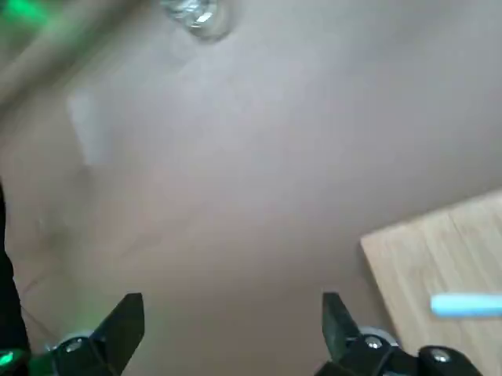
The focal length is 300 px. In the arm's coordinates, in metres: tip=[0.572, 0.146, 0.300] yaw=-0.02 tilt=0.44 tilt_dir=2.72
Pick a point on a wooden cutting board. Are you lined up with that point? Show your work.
Wooden cutting board: at (447, 251)
Spot straight below the gripper: (331, 237)
Gap right in the picture ~ 0.137 m
Gap up in the picture ~ -0.009 m
Picture right, in the arm's axes = (cos(yaw), sin(yaw)) = (cos(-0.02), sin(-0.02)) = (1.000, -0.020)
Picture up, in the arm's axes = (-sin(yaw), cos(yaw)) = (0.020, 1.000)
Move = gap right * picture right + gap up * picture up = 0.137 * (1.000, -0.020) + (-0.009) * (0.020, 1.000) = (0.137, -0.012) m
New position = tip + move = (0.572, 0.146) + (0.137, -0.012) = (0.709, 0.134) m
Distance to move = sqrt(0.137**2 + (-0.012)**2) = 0.138 m
Lined up (within 0.02 m)? 0.138 >= 0.02, so no
